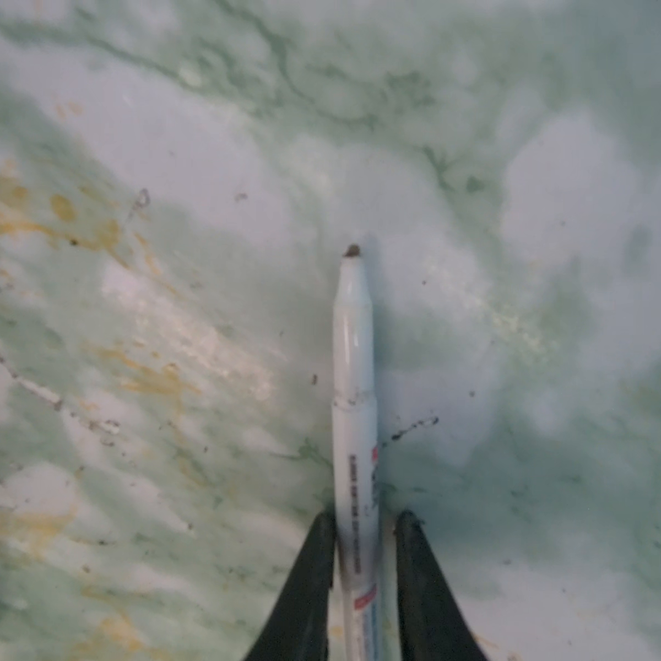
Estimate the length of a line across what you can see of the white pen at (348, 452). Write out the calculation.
Real size: about 1.0 cm
Edges: (332, 453), (378, 452)
Apparent size = sqrt((378 - 332)^2 + (453 - 452)^2) = 46 px
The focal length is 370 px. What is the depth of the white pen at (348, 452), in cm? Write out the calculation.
Depth = focal length * real size / apparent size = 370 * 1.0 / 46 = 8.0 cm
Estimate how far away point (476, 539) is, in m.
0.097
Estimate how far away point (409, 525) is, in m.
0.088
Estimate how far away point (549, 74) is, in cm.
6.6
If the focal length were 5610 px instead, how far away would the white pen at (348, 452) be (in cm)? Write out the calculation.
Depth = focal length * real size / apparent size = 5610 * 1.0 / 46 = 122.0 cm
